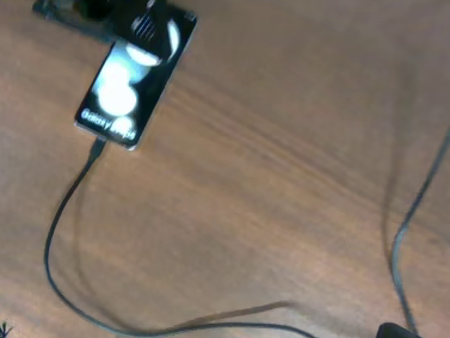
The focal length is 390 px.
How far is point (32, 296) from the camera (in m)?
0.379
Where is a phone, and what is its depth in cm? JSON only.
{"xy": [119, 102], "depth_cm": 40.3}
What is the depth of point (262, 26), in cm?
42.9
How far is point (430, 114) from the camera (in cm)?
42.6
